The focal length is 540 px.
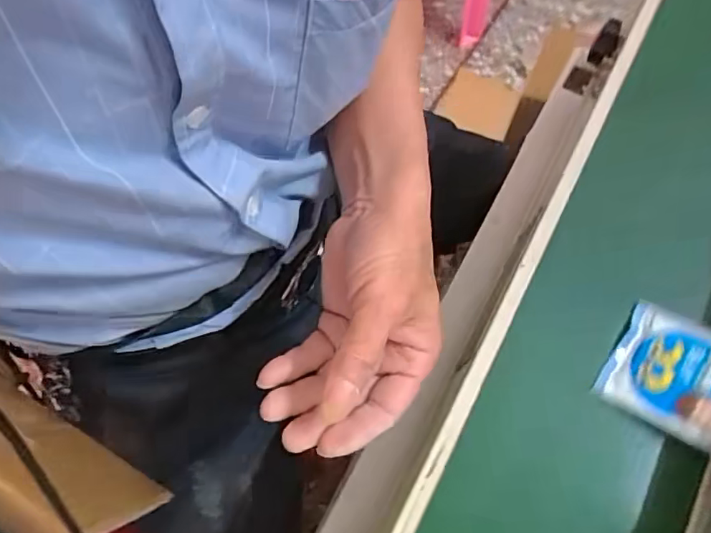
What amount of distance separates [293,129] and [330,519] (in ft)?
1.041

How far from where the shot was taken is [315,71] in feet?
0.930

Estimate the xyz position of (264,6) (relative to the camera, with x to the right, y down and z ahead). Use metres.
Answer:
(-0.038, -0.108, 0.232)

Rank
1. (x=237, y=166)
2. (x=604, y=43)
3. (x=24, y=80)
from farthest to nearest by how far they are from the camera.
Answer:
(x=604, y=43) → (x=237, y=166) → (x=24, y=80)

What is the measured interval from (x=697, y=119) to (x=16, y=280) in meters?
0.552

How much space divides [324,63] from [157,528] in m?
0.403

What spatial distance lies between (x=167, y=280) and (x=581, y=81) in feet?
1.549

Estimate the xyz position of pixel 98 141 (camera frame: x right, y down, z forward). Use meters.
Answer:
(-0.102, -0.049, 0.217)

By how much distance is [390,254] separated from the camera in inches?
11.45

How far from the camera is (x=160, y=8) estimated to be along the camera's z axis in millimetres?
185

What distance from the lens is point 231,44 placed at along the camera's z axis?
224mm

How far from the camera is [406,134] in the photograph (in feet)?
1.142

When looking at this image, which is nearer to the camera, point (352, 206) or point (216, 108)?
point (216, 108)

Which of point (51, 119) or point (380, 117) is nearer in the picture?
point (51, 119)

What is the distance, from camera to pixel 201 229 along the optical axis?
0.295m

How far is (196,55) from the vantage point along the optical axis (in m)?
0.208

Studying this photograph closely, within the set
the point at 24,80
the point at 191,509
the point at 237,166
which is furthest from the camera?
the point at 191,509

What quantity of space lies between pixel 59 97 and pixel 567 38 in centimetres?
104.0

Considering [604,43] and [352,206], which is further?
[604,43]

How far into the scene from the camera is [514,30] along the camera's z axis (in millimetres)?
1588

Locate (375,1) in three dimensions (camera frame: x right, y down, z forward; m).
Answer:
(0.009, -0.125, 0.264)

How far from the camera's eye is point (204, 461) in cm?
46.8

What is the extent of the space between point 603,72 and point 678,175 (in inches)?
4.81
